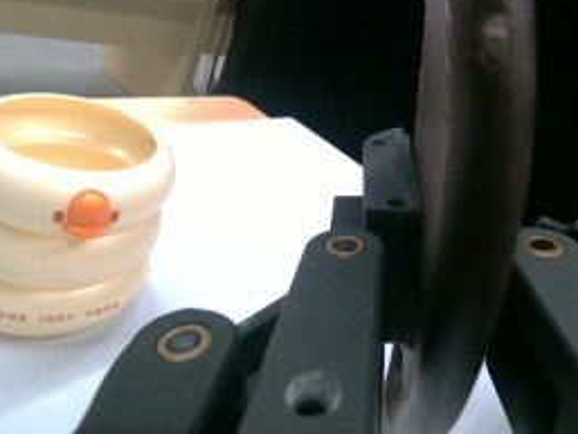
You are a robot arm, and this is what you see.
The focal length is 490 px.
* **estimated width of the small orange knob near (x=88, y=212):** 2.2 cm
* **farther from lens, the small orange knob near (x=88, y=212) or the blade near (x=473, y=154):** the small orange knob
